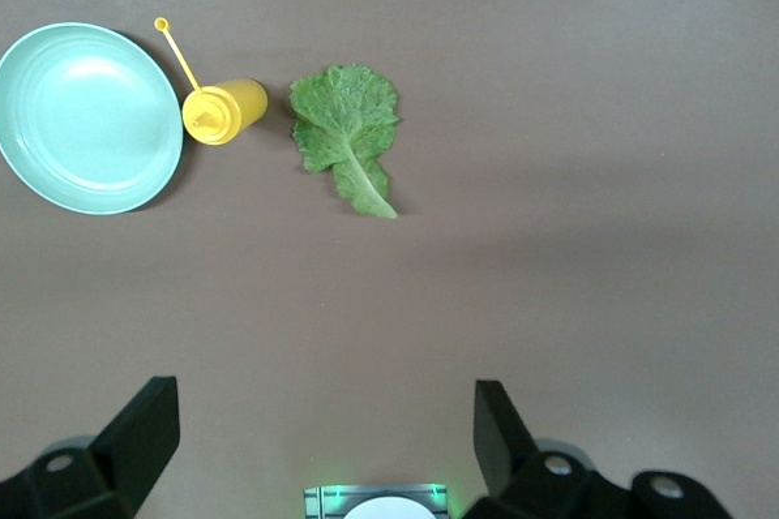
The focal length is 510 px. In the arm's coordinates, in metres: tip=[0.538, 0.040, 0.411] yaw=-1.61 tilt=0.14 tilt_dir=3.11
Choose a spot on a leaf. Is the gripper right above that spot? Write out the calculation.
Leaf: at (345, 124)
Going straight down, the gripper lands at: (349, 171)
Error right in the image ≈ -0.004 m
Error up in the image ≈ 0.050 m
Image right, in the arm's axes = (cos(yaw), sin(yaw)) = (cos(-1.61), sin(-1.61)) = (-0.039, -0.999)
Image up, in the arm's axes = (-sin(yaw), cos(yaw)) = (0.999, -0.039)
Move = error right × image right + error up × image up = -0.004 × (-0.039, -0.999) + 0.050 × (0.999, -0.039) = (0.050, 0.002) m
Goal = tip + move = (0.538, 0.040) + (0.050, 0.002) = (0.588, 0.042) m
Distance to move = √(0.050² + 0.002²) = 0.050 m
Lined up (within 0.02 m)? 0.050 ≥ 0.02, so no
